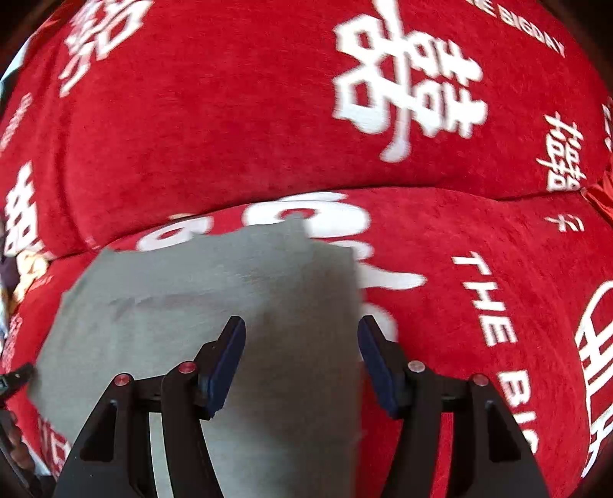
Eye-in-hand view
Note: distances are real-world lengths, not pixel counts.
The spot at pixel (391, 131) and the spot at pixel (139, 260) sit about 35.4cm from each other.
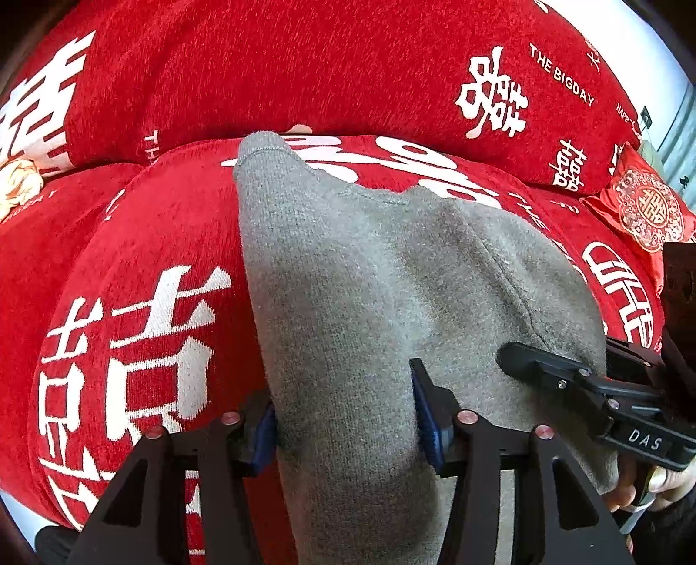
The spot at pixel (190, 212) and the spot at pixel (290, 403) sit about 20.9cm from each other.
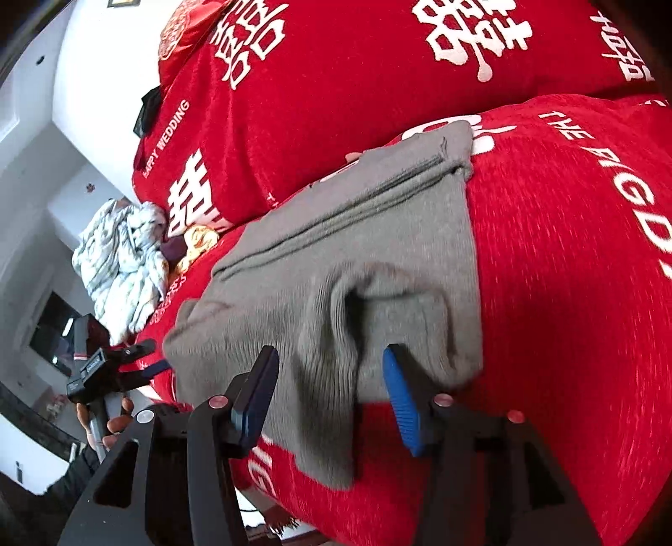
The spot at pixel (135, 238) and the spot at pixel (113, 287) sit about 23.0cm from each other.
